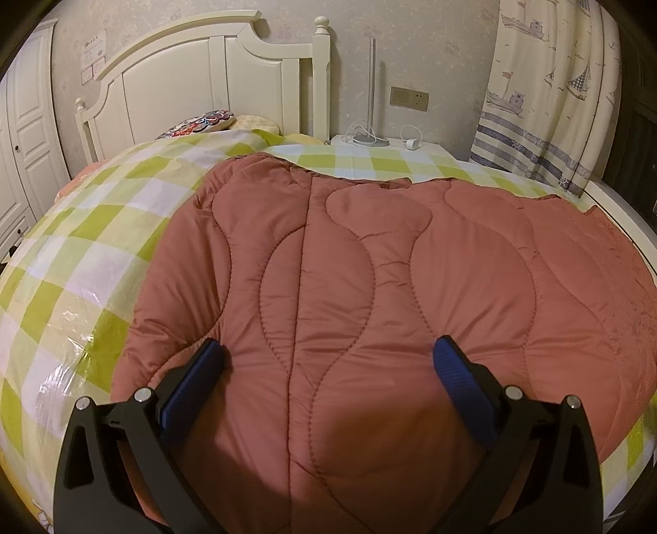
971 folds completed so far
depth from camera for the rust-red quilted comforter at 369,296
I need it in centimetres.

Around 11.4 cm

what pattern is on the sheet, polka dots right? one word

Checkered

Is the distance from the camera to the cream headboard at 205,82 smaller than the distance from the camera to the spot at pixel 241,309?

No

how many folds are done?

971 folds

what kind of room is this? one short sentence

It looks like a bedroom.

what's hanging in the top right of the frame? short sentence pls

It's a light curtain with sailing ships and blue stripes on it.

